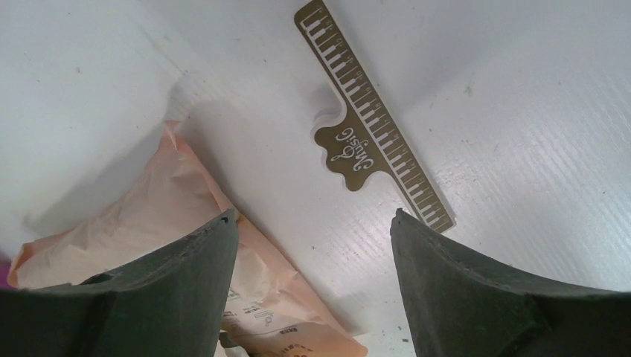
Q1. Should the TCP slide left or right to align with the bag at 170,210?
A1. left

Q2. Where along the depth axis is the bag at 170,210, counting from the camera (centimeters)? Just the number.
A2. 19.8

